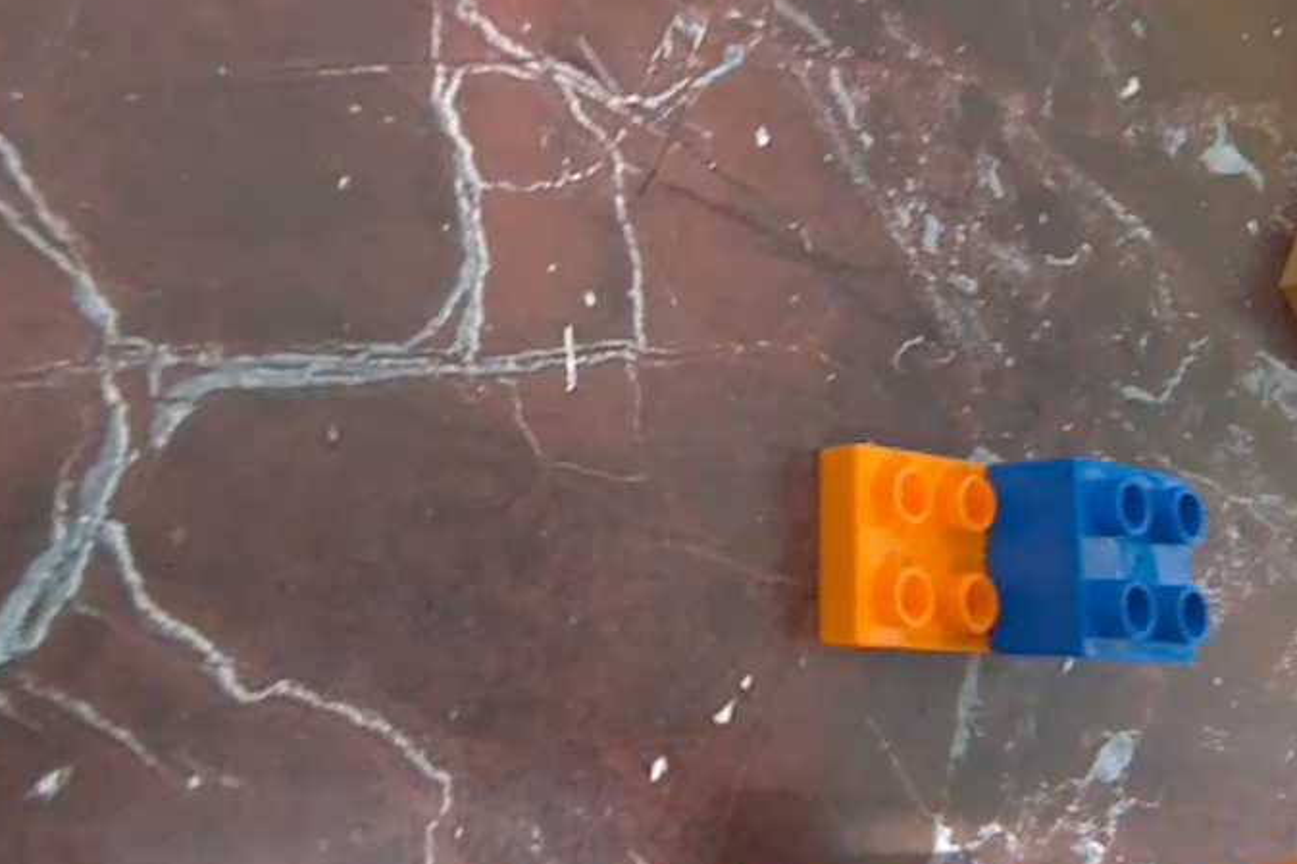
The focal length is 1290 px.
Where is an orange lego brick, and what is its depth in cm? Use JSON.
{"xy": [909, 510], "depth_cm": 21.9}
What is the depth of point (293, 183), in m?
0.180
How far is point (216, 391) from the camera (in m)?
0.170
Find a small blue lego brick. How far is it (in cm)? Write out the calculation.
Position in the image: (1101, 526)
Edges: (986, 556), (1191, 565)
Size in the image = √((1191 − 986)² + (565 − 556)²) = 205 px
Actual size ≈ 3.7 cm
Distance from the camera = focal length × actual size / size in the image = 1290 × 3.7 / 205 = 23.3 cm
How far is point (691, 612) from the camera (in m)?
0.207
